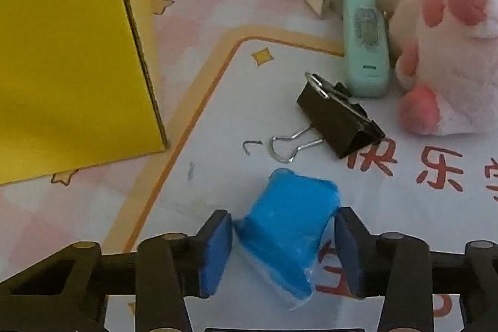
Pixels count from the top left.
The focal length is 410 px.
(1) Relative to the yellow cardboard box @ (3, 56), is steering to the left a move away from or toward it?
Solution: toward
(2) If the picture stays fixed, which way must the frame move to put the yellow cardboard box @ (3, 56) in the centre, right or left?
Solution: left
